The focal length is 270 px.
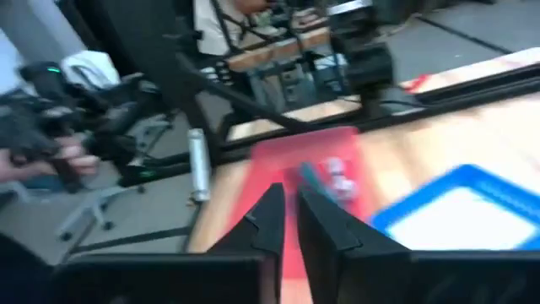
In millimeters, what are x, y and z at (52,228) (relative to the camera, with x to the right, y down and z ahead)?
(-1792, 653, 2256)

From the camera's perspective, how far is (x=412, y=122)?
0.546 meters

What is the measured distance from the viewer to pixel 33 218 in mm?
2540

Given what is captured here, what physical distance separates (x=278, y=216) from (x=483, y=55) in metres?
3.176

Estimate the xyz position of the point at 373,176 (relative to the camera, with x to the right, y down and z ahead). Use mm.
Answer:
(175, 44, 461)

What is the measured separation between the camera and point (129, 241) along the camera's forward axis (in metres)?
1.840

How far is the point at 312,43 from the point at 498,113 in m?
1.100

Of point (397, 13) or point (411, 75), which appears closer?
point (397, 13)

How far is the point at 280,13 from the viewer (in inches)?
52.52

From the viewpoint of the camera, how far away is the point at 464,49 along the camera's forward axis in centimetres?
266.7

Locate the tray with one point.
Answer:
[290,210]

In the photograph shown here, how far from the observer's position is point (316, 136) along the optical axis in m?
0.517

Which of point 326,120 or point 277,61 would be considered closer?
point 326,120

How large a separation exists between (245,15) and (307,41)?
0.547m

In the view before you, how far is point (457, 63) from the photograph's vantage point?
2.471 m

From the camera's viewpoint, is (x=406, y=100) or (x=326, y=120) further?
(x=326, y=120)

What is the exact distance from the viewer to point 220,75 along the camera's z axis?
168.2cm

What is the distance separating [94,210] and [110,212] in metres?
0.122
